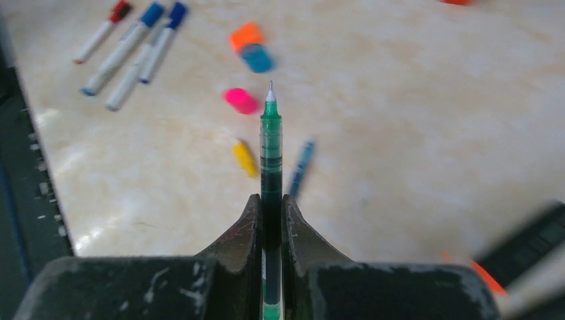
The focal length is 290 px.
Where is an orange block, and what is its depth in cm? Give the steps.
Location: (246, 36)
Endpoints: (230, 41), (259, 31)
Size in the image = √((259 − 230)² + (41 − 31)²) = 31 px
True size ≈ 3.3 cm
Distance = focal length × true size / size in the image = 290 × 3.3 / 31 = 30.9 cm
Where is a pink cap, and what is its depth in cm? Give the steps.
Location: (238, 98)
Endpoints: (228, 89), (253, 111)
Size in the image = √((253 − 228)² + (111 − 89)²) = 33 px
True size ≈ 3.2 cm
Distance = focal length × true size / size in the image = 290 × 3.2 / 33 = 28.1 cm
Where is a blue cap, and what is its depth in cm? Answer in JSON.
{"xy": [150, 21], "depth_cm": 34.5}
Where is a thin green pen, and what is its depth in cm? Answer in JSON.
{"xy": [271, 136], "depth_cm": 12.4}
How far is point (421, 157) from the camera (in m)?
0.242
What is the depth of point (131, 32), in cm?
34.5
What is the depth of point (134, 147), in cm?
33.0
